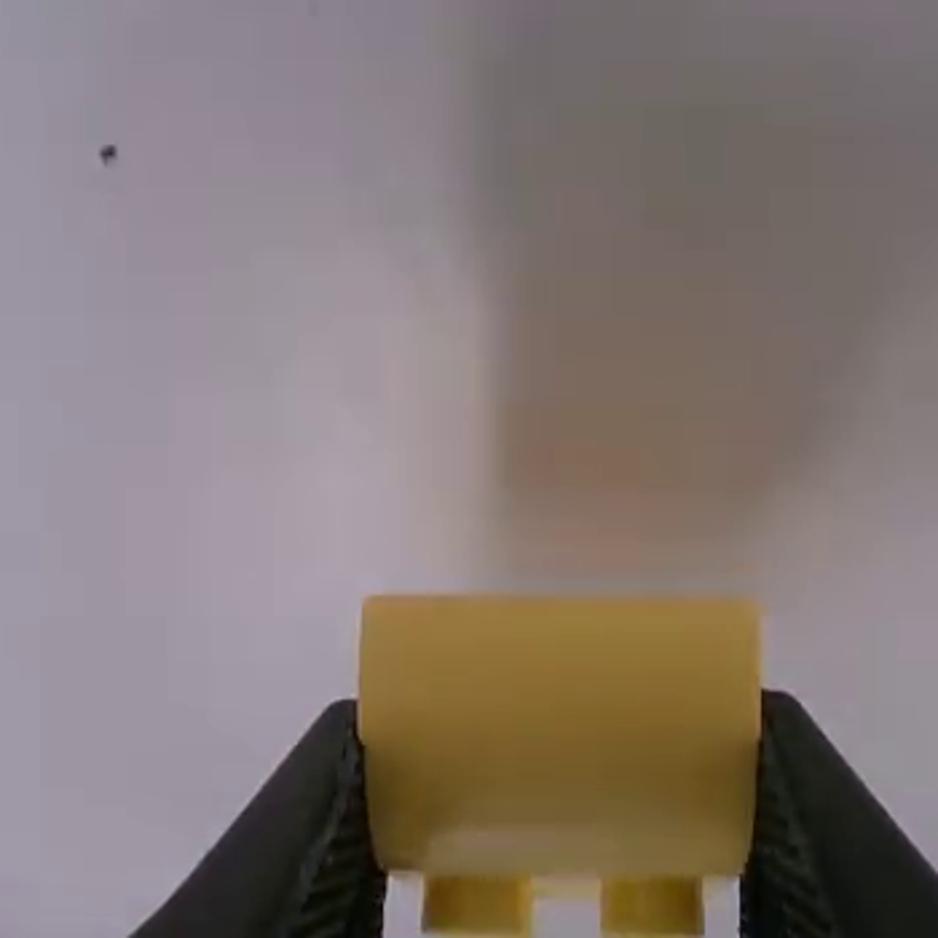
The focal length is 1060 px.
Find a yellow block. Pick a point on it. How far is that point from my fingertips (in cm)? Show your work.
Where the fingertips would meet: at (565, 757), depth ≈ 9.5 cm
Yellow block: at (550, 735), depth ≈ 8.0 cm
Ahead = object depth - fingertip depth = 8.0 - 9.5 = -1.5 cm
Right of the fingertips ≈ -0.1 cm
Down from the fingertips ≈ -0.7 cm
Total distance = sqrt(ahead^2 + right^2 + down^2) = sqrt((-1.5)^2 + (-0.1)^2 + (-0.7)^2) = 1.7 cm
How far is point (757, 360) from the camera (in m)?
0.107
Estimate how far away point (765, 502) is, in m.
0.123
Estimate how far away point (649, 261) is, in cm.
9.9
